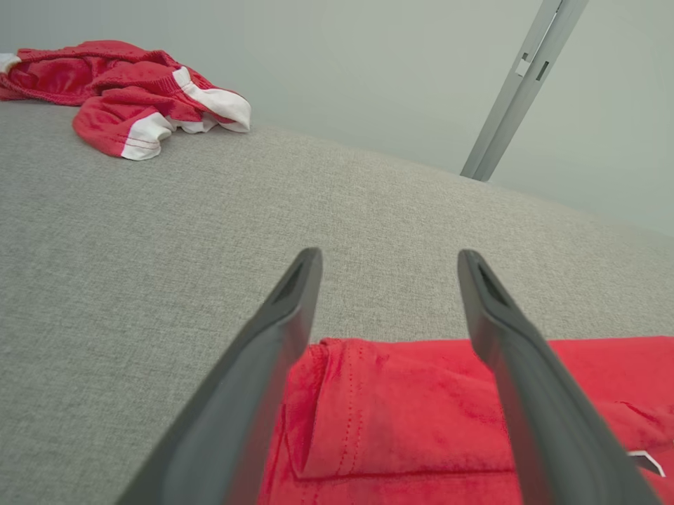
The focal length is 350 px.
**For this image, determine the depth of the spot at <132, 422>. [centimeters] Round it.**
Estimated at 15 cm.

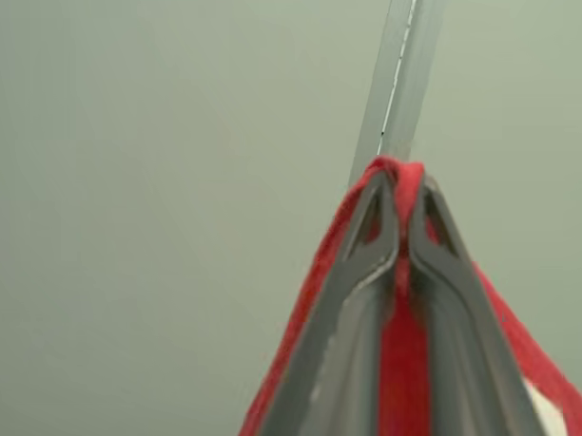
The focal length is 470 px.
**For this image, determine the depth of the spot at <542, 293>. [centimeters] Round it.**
Estimated at 68 cm.

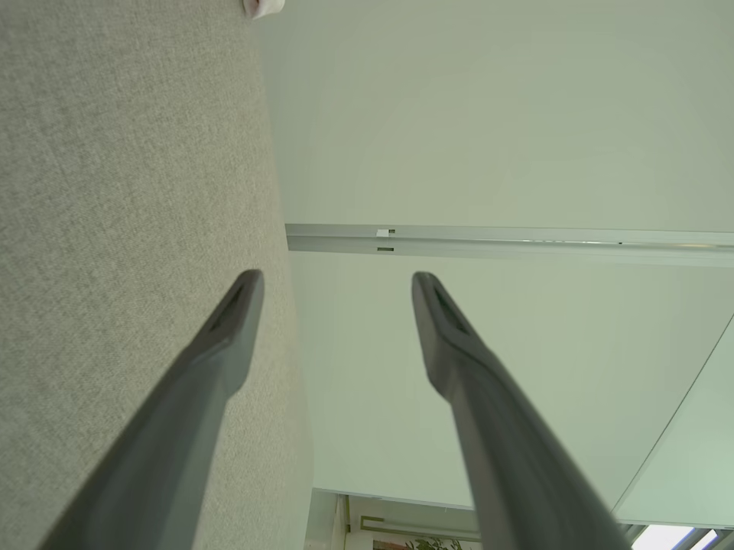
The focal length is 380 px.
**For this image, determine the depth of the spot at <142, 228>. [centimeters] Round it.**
Estimated at 16 cm.

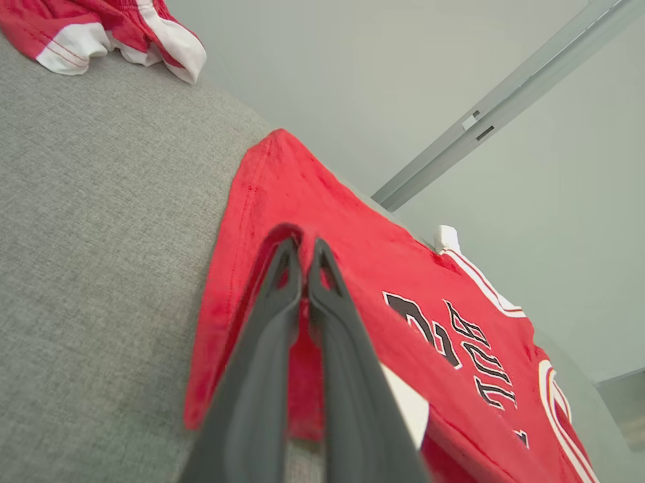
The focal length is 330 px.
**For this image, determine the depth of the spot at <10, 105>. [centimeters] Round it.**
Estimated at 15 cm.

